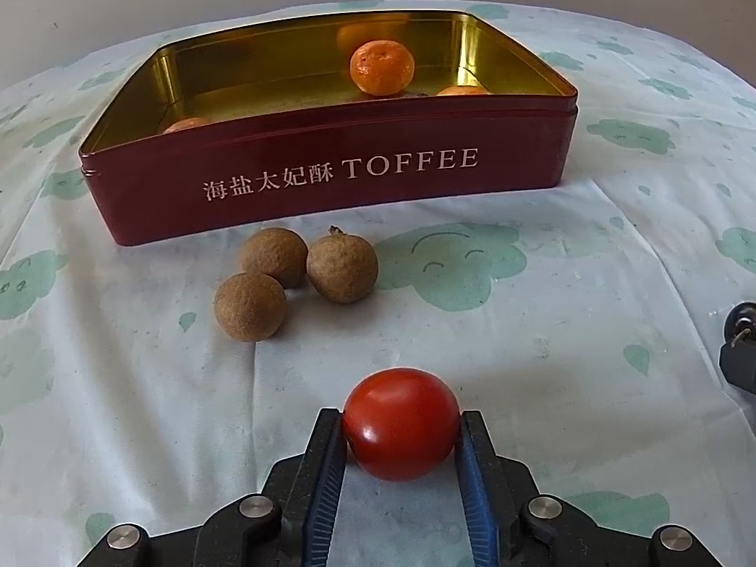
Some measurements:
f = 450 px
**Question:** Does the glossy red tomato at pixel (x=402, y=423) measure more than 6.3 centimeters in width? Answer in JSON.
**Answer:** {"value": false}

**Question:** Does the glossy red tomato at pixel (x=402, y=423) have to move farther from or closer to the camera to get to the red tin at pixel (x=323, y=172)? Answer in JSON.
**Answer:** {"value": "farther"}

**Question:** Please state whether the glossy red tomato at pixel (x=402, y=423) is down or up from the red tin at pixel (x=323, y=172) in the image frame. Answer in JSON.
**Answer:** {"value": "down"}

